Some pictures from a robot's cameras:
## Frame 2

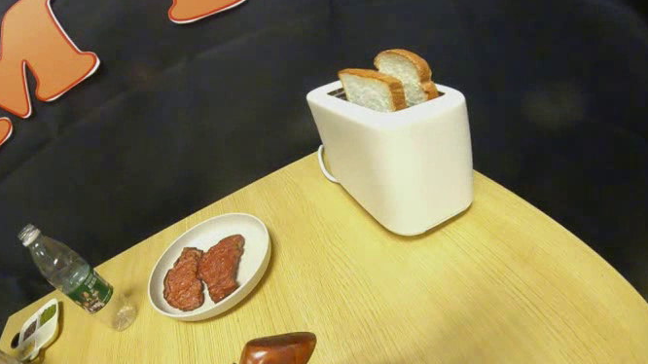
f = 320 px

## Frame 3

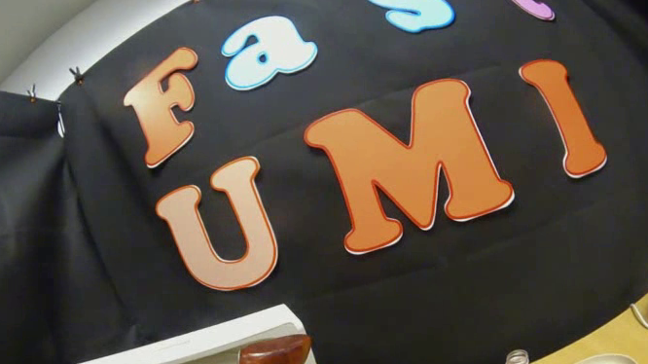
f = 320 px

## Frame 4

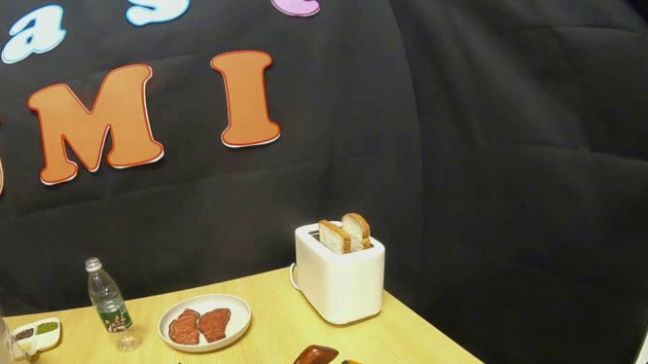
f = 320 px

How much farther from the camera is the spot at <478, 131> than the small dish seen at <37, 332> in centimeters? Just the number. 36
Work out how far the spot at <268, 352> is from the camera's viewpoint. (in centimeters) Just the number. 45
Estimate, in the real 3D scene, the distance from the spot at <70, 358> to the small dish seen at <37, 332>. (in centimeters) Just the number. 18
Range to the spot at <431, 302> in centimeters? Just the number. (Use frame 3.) 57
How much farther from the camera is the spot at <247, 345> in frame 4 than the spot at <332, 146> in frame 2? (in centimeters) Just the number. 7
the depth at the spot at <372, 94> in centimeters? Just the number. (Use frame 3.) 64
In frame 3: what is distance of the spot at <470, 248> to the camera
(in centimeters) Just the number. 57
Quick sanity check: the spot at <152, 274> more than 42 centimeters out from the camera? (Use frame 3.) yes
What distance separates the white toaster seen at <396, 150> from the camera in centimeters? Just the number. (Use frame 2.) 28
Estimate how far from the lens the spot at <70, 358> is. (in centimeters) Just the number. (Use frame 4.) 37
